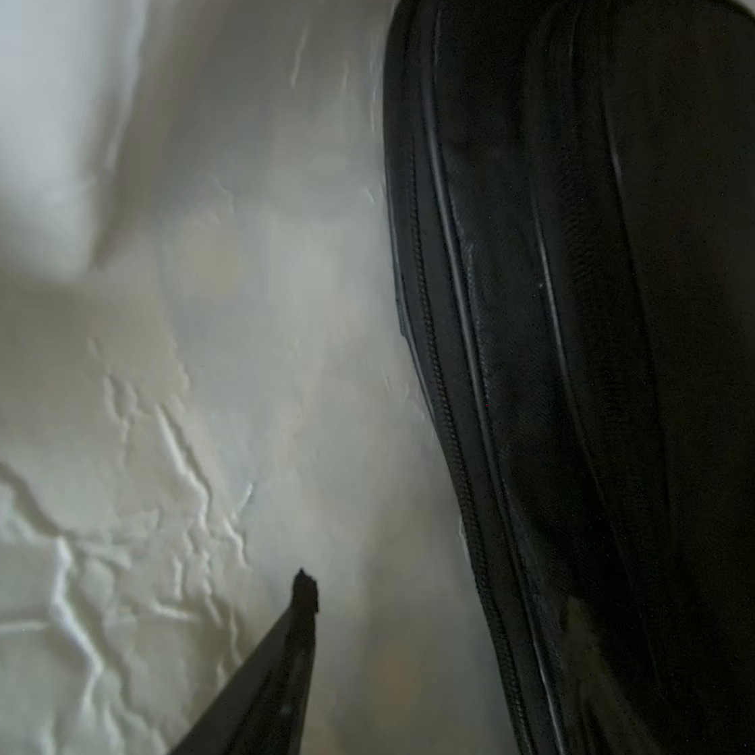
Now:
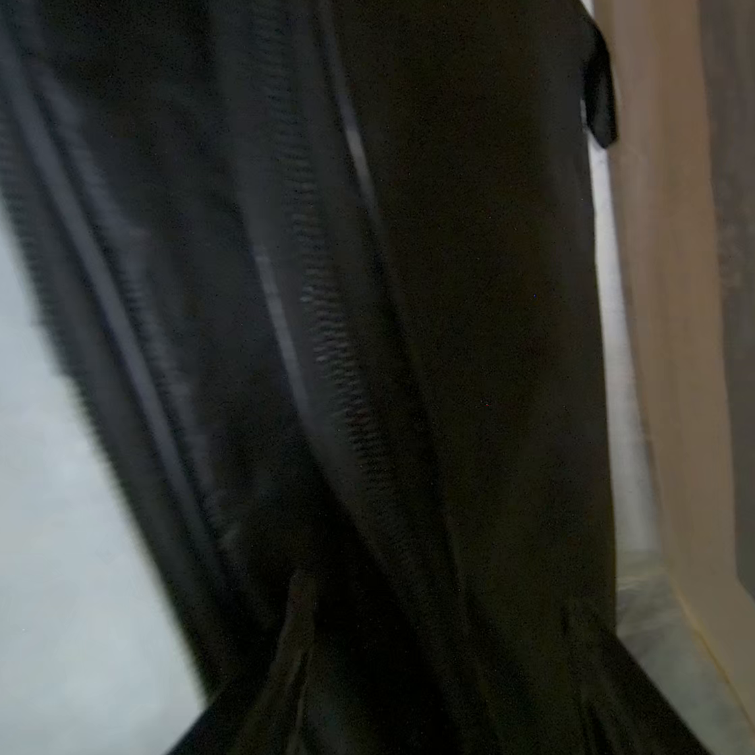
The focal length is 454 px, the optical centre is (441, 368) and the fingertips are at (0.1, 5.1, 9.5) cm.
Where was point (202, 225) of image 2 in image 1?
[504, 231]
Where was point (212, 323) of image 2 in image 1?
[505, 300]
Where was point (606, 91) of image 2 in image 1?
out of view
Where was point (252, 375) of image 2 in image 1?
[527, 339]
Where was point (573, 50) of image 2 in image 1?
out of view
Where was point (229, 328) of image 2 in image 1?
[514, 305]
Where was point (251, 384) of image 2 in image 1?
[525, 345]
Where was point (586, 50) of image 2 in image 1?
out of view
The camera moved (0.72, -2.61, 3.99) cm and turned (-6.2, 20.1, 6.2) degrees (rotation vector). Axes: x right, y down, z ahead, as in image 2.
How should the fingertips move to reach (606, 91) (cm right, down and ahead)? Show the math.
In image 1: out of view, so can't triangulate
Depth by eye ≈ 23.3 cm
Right of the camera ≈ 8.5 cm
Down from the camera ≈ -13.2 cm
From the fingertips = (right, down, depth) − fingertips = (8.5, -13.2, 23.3) − (0.1, 5.1, 9.5) = (8.4, -18.3, 13.8) cm
Between the fingers? no
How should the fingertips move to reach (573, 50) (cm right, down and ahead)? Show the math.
In image 1: out of view, so can't triangulate
Depth by eye ≈ 20.7 cm
Right of the camera ≈ 6.1 cm
Down from the camera ≈ -13.5 cm
From the fingertips = (right, down, depth) − fingertips = (6.1, -13.5, 20.7) − (0.1, 5.1, 9.5) = (6.0, -18.6, 11.2) cm
Between the fingers? no
